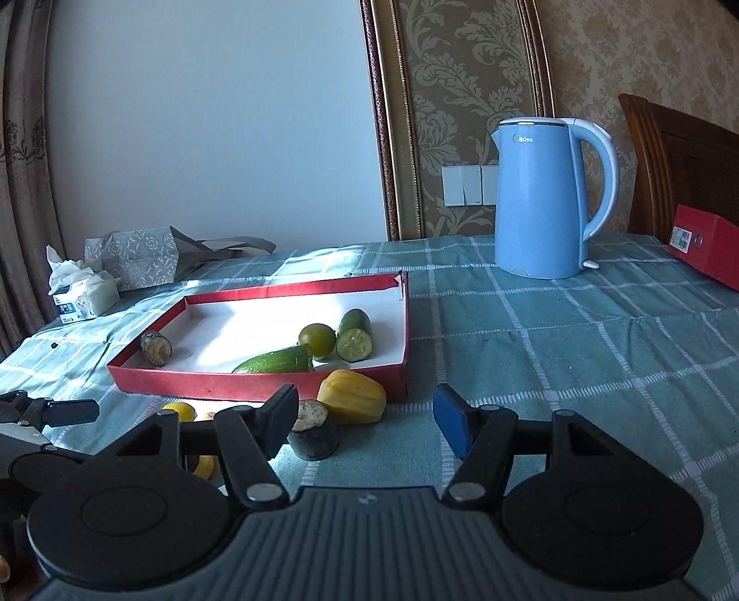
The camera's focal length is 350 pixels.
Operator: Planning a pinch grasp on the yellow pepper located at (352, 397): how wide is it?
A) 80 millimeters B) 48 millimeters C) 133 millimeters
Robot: B
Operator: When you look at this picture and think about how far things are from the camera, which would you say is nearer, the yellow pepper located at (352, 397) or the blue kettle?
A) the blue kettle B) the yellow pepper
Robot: B
